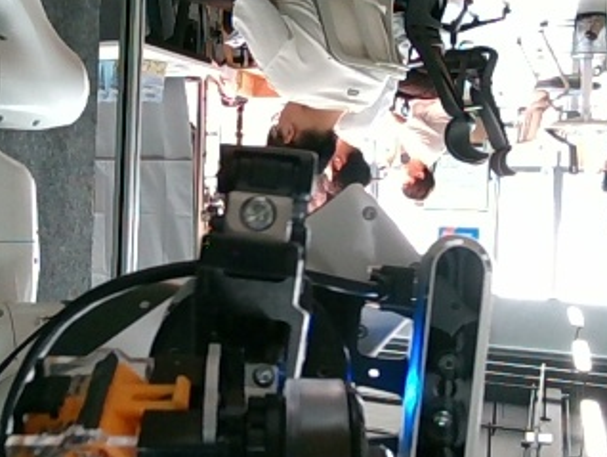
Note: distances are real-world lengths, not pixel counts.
(1) What is the distance between pixel (x=178, y=402) and pixel (x=6, y=92), measured point to point?
Solution: Around 70.6cm
(2) I'm trying to tell which is farther from the camera, pixel (x=354, y=16) or pixel (x=249, y=396).
Solution: Pixel (x=354, y=16)
(3) In this picture, how far from the camera is pixel (x=178, y=402)?
Solution: Around 14.0cm
(4) Could you tell me how far apart pixel (x=327, y=71) and pixel (x=226, y=362) really are?
Solution: Around 214.7cm
(5) Camera-wise, pixel (x=6, y=92) or pixel (x=243, y=201), which is closer?
Solution: Pixel (x=243, y=201)
(6) Compute the norm of the vector from pixel (x=354, y=16) to pixel (x=243, y=201).
Solution: Around 217.4cm
(7) How far is pixel (x=327, y=71) from me, looking through this camera?
Solution: Around 223.8cm
(8) Quick one: depth of pixel (x=226, y=362)?
Solution: Around 15.2cm
